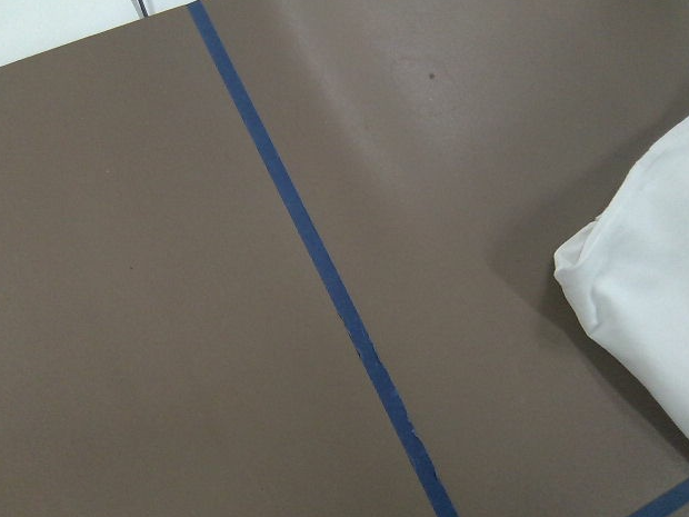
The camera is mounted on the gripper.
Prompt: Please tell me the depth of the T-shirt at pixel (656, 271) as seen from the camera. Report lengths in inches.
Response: Approximately 12.1 in.

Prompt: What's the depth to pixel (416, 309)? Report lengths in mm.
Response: 299 mm or so.

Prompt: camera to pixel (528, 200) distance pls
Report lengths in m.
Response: Estimated at 0.324 m.

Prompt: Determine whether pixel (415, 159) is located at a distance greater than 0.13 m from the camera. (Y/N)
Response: Y

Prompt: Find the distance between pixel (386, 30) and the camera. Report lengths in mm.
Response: 355 mm.

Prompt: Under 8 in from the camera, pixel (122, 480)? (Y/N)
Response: N

